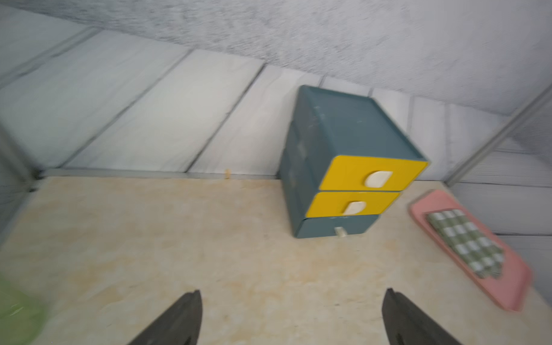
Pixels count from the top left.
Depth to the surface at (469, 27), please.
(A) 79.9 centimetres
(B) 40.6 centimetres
B
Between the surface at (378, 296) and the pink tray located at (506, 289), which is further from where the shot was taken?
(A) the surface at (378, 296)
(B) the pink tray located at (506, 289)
B
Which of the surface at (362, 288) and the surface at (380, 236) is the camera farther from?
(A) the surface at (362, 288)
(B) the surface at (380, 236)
B
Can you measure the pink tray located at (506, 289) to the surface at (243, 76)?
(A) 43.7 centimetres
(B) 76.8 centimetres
B
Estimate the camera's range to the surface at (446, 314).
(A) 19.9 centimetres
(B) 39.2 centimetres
B
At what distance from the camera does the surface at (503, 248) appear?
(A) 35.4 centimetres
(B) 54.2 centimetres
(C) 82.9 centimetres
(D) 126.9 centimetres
B
